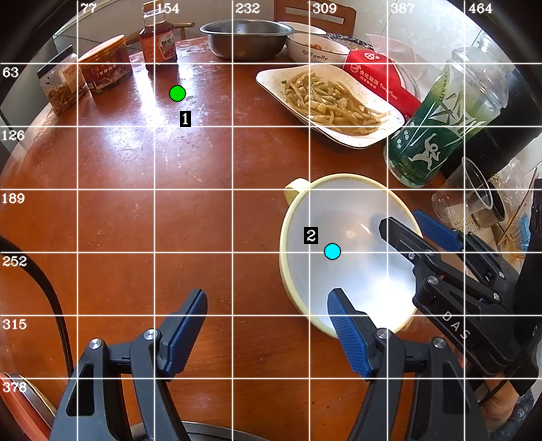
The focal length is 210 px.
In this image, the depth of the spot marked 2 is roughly 15.6 cm.
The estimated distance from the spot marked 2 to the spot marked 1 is 28.0 cm.
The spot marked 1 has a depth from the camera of 21.7 cm.
